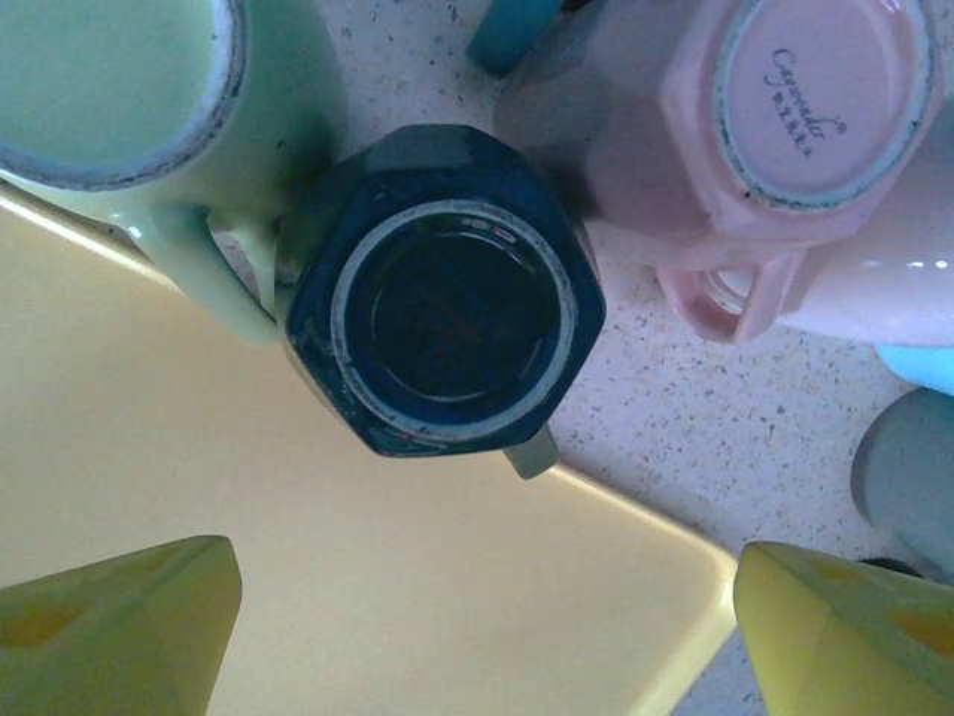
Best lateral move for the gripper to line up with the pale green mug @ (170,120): left.
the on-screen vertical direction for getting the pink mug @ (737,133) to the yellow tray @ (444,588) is down
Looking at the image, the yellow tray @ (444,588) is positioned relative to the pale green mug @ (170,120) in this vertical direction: down.
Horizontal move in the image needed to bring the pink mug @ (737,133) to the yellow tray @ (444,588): left.
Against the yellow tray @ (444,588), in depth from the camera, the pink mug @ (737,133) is closer.
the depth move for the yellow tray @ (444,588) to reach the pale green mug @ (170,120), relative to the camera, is closer
